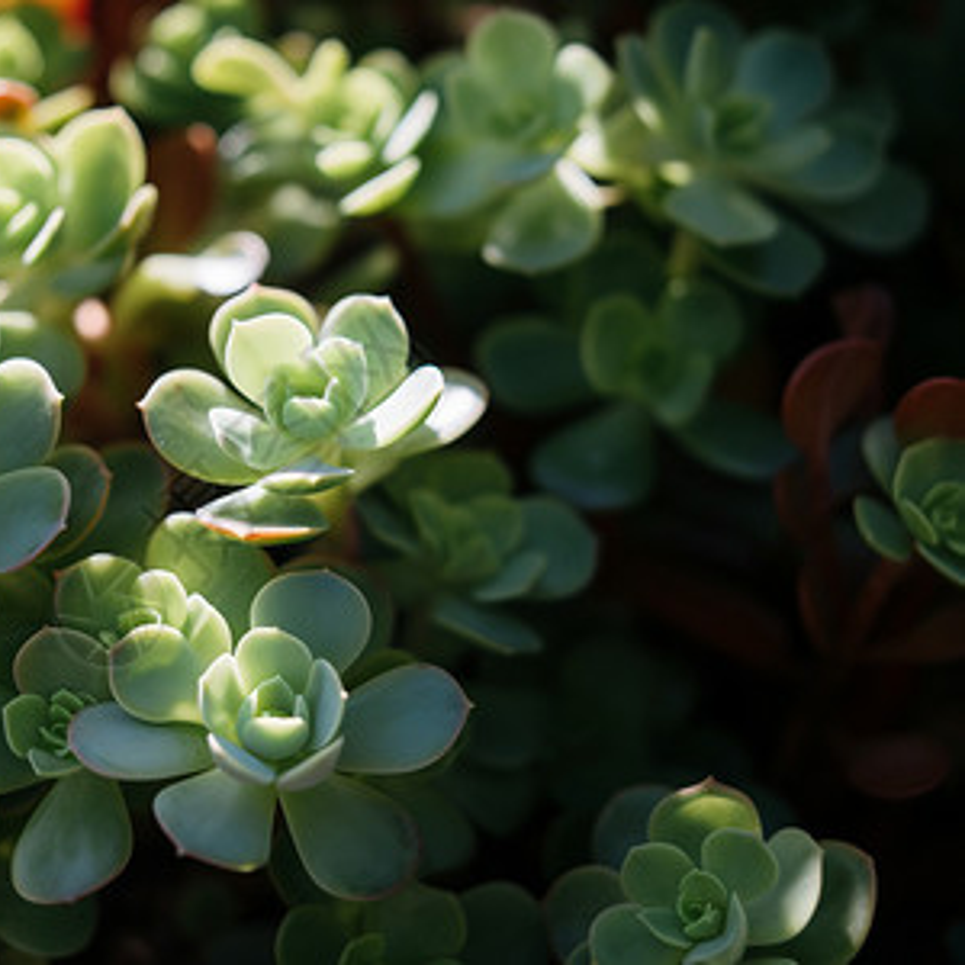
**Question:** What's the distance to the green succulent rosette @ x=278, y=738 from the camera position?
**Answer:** 33.8 cm

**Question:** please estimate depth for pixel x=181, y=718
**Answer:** 35.1 cm

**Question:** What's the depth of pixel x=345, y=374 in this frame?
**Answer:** 36.1 cm

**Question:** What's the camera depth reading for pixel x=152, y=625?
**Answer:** 35.3 cm

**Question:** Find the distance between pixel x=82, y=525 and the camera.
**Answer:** 36.8 cm

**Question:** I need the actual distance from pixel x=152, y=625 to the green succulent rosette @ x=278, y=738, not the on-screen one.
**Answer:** 2.8 cm

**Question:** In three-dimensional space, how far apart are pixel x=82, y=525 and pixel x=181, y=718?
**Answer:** 3.6 cm

